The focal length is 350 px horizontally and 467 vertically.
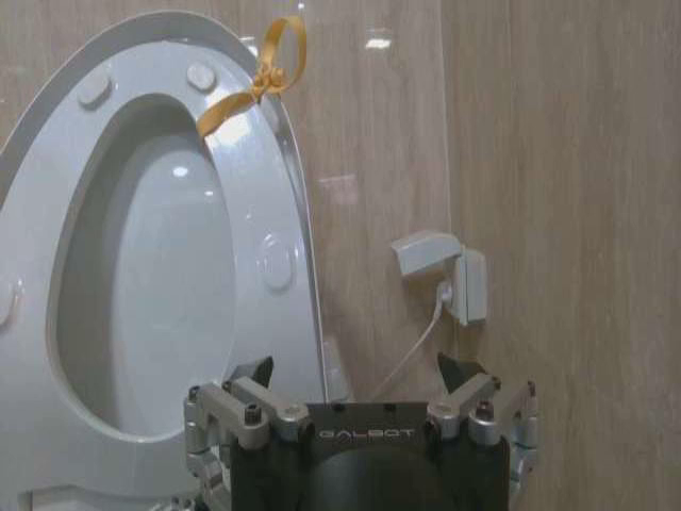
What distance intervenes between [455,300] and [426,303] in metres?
0.066

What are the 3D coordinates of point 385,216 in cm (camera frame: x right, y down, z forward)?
(8.2, -7.0, 69.0)

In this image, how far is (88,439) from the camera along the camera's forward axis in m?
0.342

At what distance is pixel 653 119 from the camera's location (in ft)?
0.971

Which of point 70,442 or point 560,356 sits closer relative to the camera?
point 70,442

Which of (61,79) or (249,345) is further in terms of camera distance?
(61,79)

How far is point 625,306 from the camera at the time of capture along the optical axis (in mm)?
335

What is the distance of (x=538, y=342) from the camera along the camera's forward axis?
1.565 feet

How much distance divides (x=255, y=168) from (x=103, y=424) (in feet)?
0.849

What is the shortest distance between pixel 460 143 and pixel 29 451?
718mm

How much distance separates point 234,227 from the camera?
0.376 m

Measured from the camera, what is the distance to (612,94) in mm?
335

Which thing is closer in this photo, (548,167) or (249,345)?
(249,345)

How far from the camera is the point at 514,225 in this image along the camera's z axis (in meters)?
0.520

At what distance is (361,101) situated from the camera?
2.273 feet

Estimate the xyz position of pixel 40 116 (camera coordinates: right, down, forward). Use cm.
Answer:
(-37.7, -13.7, 42.3)

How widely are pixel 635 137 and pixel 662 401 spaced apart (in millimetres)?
179

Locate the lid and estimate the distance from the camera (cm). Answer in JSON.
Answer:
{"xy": [279, 224], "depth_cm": 37.4}
